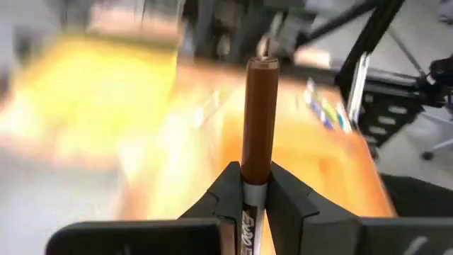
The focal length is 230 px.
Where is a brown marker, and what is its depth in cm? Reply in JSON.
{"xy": [263, 69], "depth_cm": 7.8}
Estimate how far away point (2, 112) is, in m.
0.397
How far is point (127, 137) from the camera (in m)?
0.407
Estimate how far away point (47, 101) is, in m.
0.427
